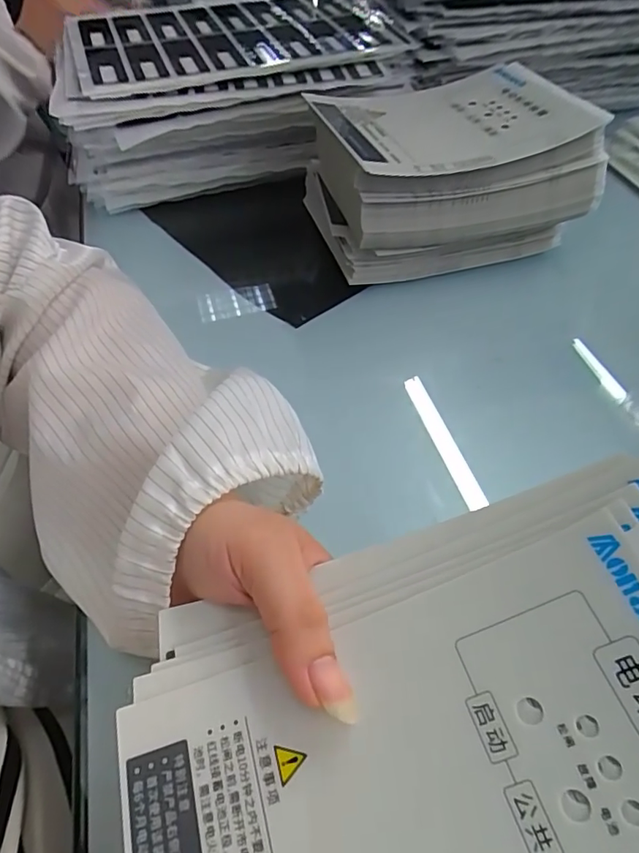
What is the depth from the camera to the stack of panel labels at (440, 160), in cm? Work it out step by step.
Edge pixels: (305, 196), (605, 150)
Actual size across the view ≈ 24.4 cm
Apparent size = √((605 − 305)² + (196 − 150)²) = 304 px
Focal length ≈ 510 px
Distance = focal length × actual size ÷ apparent size = 510 × 24.4 ÷ 304 = 40.9 cm
